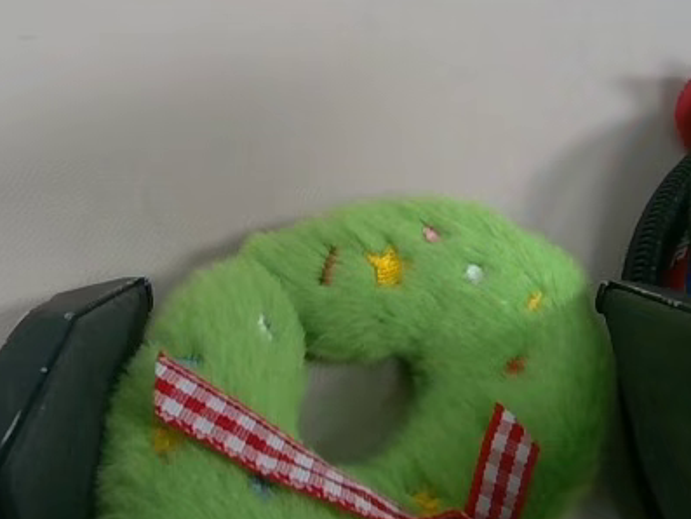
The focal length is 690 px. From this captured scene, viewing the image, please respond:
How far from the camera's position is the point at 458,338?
0.102m

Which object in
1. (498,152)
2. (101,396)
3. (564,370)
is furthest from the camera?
(498,152)

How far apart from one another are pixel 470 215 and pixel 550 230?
0.029m

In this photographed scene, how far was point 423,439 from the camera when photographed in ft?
0.310

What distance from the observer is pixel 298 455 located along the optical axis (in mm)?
85

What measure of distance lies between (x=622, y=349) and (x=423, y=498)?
3.6 centimetres

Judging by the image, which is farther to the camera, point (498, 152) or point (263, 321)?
point (498, 152)

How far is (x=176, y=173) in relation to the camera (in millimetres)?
115

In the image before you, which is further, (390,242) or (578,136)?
(578,136)

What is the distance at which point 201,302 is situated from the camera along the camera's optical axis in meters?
0.095

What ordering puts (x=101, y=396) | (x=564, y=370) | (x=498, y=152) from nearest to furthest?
(x=101, y=396) → (x=564, y=370) → (x=498, y=152)

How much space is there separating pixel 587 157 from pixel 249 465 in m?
0.097

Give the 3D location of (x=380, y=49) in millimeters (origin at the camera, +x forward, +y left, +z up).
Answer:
(142, -7, 43)

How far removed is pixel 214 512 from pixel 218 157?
0.061 meters

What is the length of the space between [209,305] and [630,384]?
0.059 m

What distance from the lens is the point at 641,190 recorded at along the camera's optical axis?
0.142 metres

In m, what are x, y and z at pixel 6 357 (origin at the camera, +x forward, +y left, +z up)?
(0.069, 0.035, -0.010)

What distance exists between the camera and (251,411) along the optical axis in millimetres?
85

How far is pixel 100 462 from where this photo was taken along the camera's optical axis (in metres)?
0.078

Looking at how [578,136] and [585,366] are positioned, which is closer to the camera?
[585,366]

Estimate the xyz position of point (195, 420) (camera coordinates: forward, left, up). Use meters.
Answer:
(0.083, 0.018, -0.019)

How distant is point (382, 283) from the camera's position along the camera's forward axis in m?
0.102

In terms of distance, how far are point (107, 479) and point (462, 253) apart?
0.194 ft
